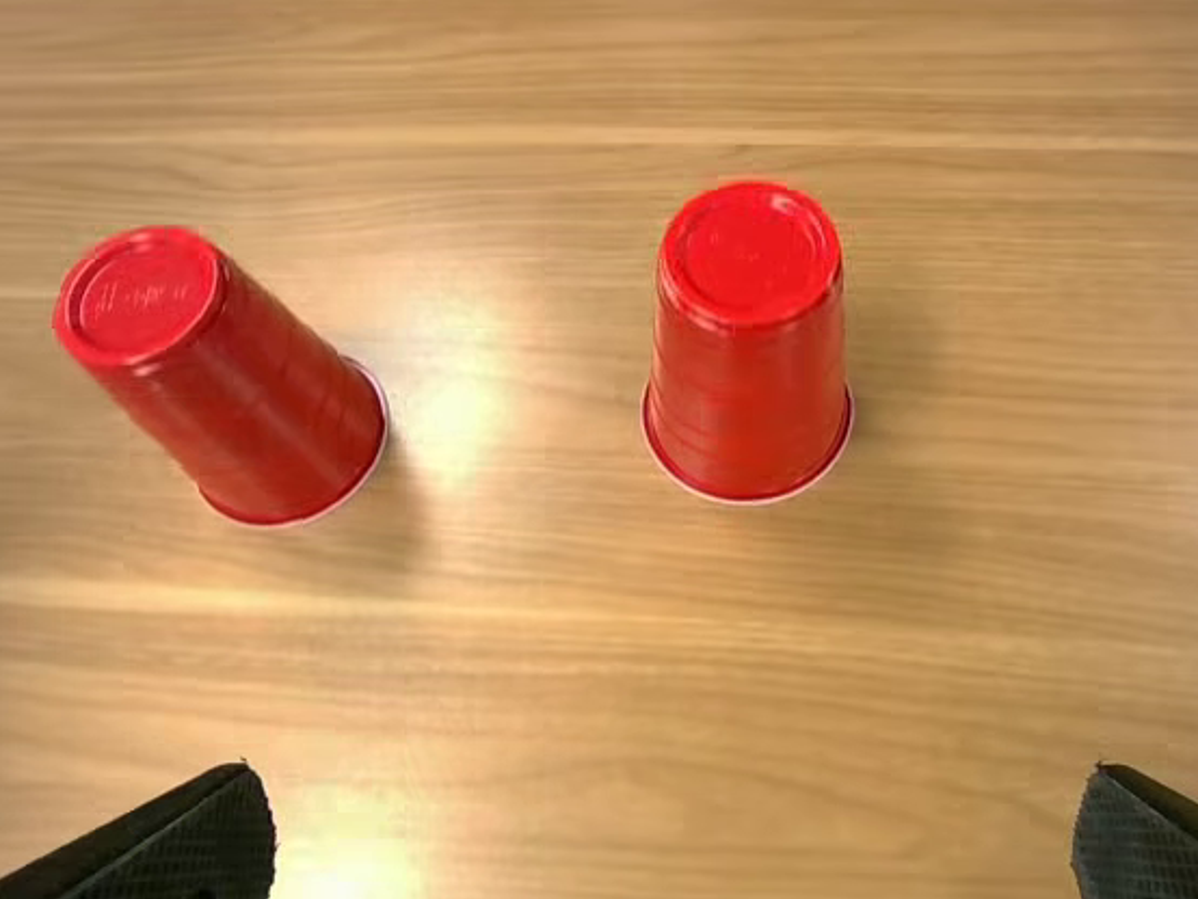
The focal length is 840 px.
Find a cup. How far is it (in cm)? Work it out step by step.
Location: (277, 424)
Edges: (162, 443), (277, 303)
Apparent span = sqrt((277 - 162)**2 + (443 - 303)**2) = 181 px
Physical span ~ 7.2 cm
Depth = focal length * physical span / apparent span = 840 * 7.2 / 181 = 33.4 cm
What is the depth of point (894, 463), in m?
0.378
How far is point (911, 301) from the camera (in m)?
0.411
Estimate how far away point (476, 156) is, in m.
0.464
